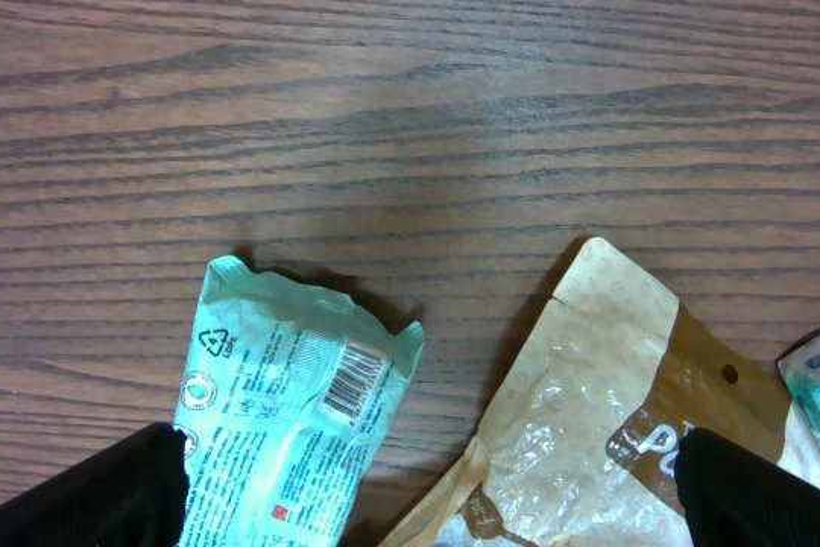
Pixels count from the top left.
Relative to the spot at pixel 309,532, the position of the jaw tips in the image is higher.
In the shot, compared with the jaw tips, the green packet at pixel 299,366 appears higher.
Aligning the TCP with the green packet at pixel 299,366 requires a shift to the left.
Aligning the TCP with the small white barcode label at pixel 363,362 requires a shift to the left.
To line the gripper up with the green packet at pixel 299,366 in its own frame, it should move 4.8 cm to the left and 2.7 cm down.
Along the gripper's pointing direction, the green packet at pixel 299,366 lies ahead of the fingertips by 6.6 cm.
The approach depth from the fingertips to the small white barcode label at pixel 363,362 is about 6.8 cm.
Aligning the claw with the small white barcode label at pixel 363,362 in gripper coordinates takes 2.7 cm to the left and 2.7 cm down.
